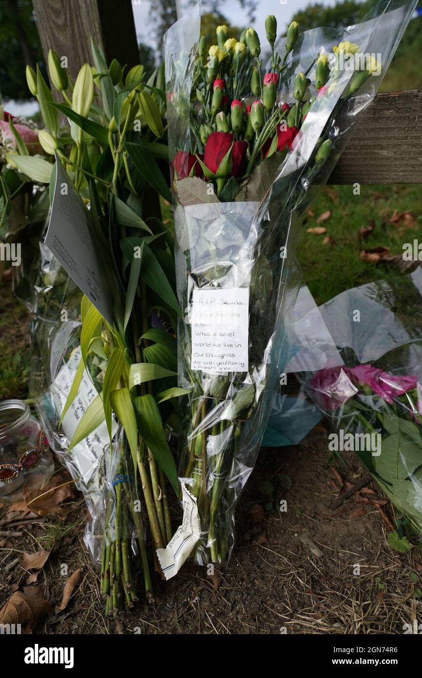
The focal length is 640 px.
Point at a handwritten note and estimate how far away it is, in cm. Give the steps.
Location: (220, 330)
Edge pixels: (219, 372), (221, 289)
Size in pixels = sqrt((221 - 219)^2 + (372 - 289)^2) = 83 px
Actual size: about 8.7 cm
Distance = focal length * actual size / size in pixels = 640 * 8.7 / 83 = 67.1 cm
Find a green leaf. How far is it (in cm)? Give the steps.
Location: (155, 436)
Edge pixels: (139, 396), (178, 493)
Size in pixels = sqrt((178 - 139)^2 + (493 - 396)^2) = 105 px
Actual size: about 11.5 cm
Distance = focal length * actual size / size in pixels = 640 * 11.5 / 105 = 70.1 cm
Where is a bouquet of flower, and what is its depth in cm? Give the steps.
Location: (137, 283)
Edge pixels: (93, 43), (133, 596)
Size in pixels = sqrt((133 - 93)^2 + (596 - 43)^2) = 554 px
Actual size: about 63.9 cm
Distance = focal length * actual size / size in pixels = 640 * 63.9 / 554 = 73.8 cm
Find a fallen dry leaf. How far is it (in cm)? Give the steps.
Location: (49, 496)
Edge pixels: (26, 504), (74, 488)
Size in pixels = sqrt((74 - 26)^2 + (504 - 488)^2) = 51 px
Actual size: about 6.6 cm
Distance = focal length * actual size / size in pixels = 640 * 6.6 / 51 = 82.8 cm
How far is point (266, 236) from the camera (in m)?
0.655
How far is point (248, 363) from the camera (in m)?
0.672
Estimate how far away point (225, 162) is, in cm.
62.2
